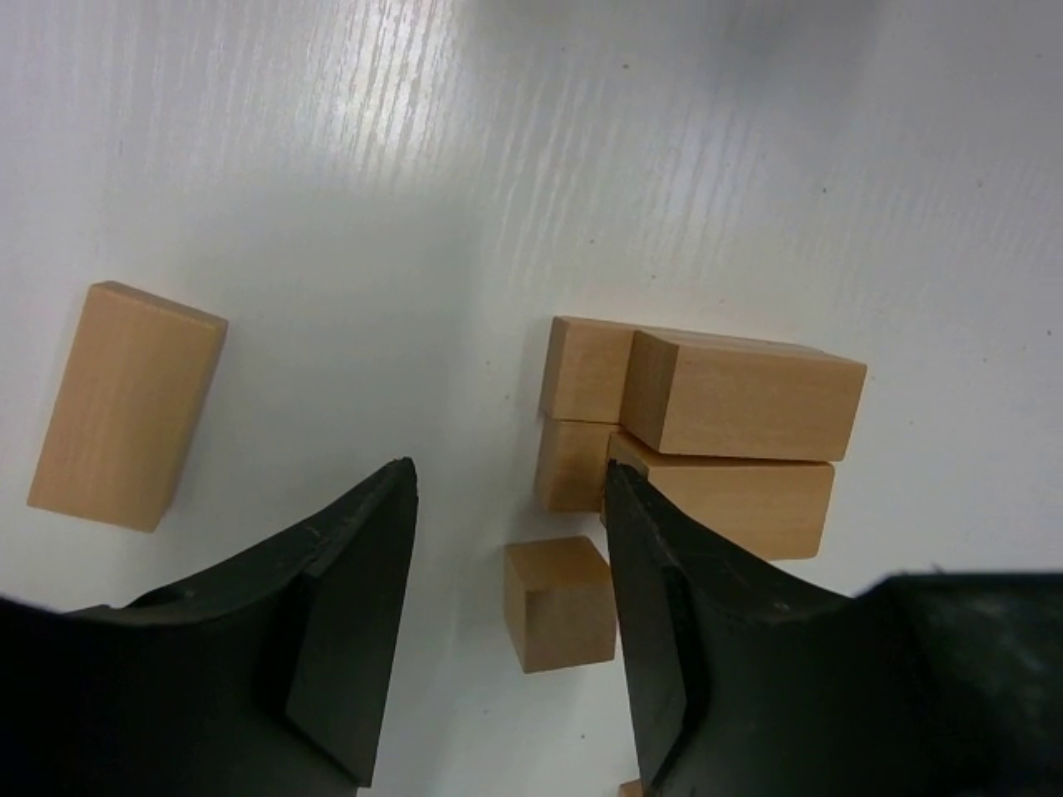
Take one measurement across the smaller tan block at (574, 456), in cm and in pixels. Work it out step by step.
Physical size ~ 2.3 cm
Opposite edges: (567, 509), (580, 422)
Apparent size = sqrt((580 - 567)**2 + (509 - 422)**2) = 88 px
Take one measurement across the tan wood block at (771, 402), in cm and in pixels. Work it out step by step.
Physical size ~ 5.4 cm
Opposite edges: (626, 386), (854, 412)
Apparent size = sqrt((854 - 626)**2 + (412 - 386)**2) = 229 px
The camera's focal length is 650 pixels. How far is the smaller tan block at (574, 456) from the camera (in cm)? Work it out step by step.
Depth = focal length * physical size / apparent size = 650 * 2.3 / 88 = 17.0 cm
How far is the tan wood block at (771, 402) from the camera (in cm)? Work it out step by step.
Depth = focal length * physical size / apparent size = 650 * 5.4 / 229 = 15.3 cm
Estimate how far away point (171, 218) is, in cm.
14.0
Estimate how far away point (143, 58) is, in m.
0.13
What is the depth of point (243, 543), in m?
0.16
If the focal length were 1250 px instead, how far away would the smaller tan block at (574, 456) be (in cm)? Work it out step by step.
Depth = focal length * physical size / apparent size = 1250 * 2.3 / 88 = 32.7 cm
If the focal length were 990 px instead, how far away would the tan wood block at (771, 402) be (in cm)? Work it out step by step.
Depth = focal length * physical size / apparent size = 990 * 5.4 / 229 = 23.3 cm
